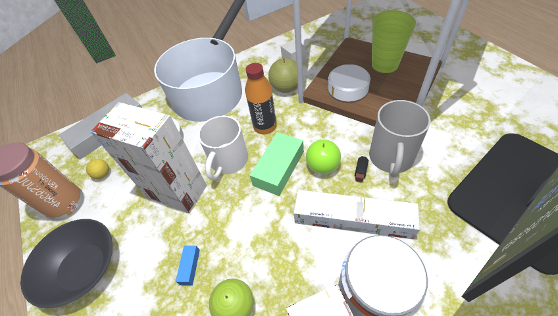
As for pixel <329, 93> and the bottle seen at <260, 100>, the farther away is pixel <329, 93>.
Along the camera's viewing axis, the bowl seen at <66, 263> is 51 cm out.
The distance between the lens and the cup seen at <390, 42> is 63 cm.
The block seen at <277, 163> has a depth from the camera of 56 cm.
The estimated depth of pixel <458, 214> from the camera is 50 cm.
